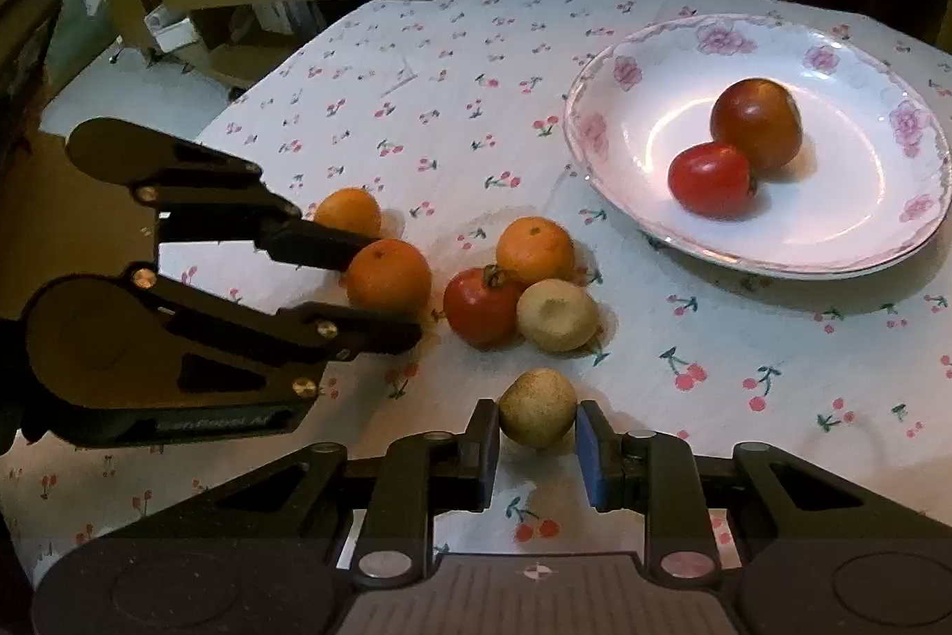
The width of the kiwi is 2.3 centimetres.
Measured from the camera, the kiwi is 13.9 centimetres away.
